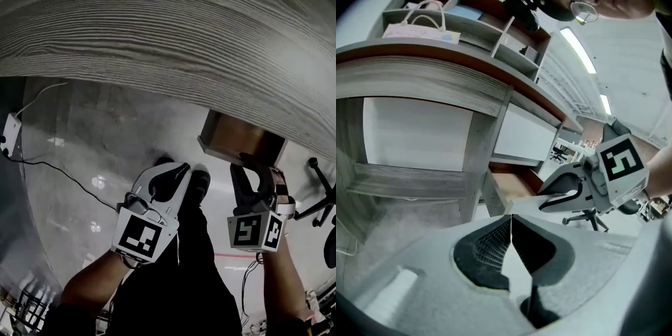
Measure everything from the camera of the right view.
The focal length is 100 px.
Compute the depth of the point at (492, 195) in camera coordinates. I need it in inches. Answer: Approximately 9.1 inches
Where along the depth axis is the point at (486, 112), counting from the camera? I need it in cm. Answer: Approximately 18.6 centimeters
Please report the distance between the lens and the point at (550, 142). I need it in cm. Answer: Approximately 30.9 centimeters
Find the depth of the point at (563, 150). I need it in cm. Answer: Approximately 297.6 centimeters
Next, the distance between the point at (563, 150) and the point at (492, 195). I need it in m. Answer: Approximately 3.489 meters
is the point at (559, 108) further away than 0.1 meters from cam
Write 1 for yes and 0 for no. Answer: 1
